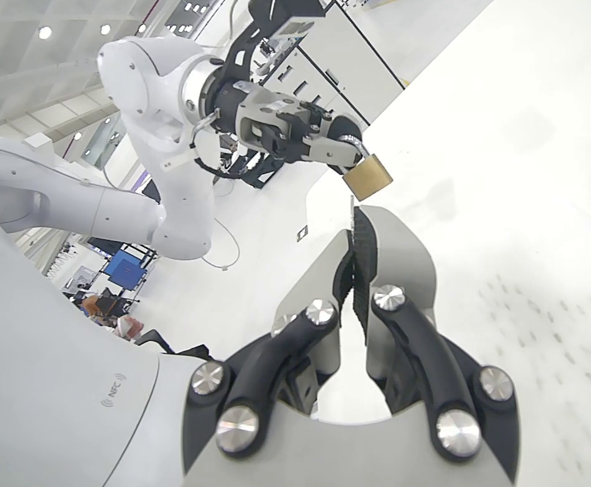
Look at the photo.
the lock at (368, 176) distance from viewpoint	10.8 inches.
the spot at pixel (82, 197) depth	19.4 inches.
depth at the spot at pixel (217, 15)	198.6 inches.
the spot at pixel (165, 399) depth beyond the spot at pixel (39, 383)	2.8 inches.
